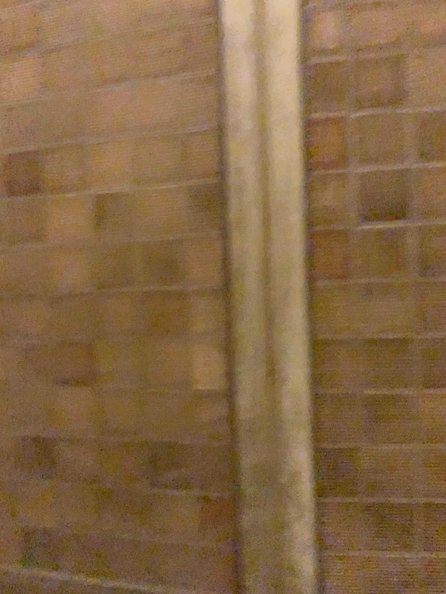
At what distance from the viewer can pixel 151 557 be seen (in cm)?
254

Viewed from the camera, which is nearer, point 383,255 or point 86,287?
point 383,255

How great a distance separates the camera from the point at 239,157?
2.33 metres

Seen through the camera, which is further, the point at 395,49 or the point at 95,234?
the point at 95,234

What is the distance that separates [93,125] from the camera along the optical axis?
254 centimetres

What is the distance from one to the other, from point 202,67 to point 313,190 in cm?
79

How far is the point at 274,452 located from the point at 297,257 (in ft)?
3.02

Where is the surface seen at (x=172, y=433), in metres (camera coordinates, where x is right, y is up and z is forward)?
(-0.26, -0.69, 2.48)

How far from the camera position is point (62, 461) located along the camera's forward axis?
2650 mm

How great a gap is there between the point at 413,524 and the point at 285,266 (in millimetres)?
1320

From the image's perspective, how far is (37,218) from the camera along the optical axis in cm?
264

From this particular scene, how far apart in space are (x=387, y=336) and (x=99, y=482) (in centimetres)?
163

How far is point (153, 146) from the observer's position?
8.05ft

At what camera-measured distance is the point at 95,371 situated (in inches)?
101

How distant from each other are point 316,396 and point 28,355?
152 cm

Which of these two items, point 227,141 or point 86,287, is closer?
point 227,141

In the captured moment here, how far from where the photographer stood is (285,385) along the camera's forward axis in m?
2.32

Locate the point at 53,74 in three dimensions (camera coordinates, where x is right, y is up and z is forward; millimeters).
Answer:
(-880, 1142, 2584)

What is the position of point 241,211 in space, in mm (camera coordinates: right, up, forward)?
(82, 392, 2332)

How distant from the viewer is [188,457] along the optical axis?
2463 millimetres

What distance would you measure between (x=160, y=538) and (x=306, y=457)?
2.84ft
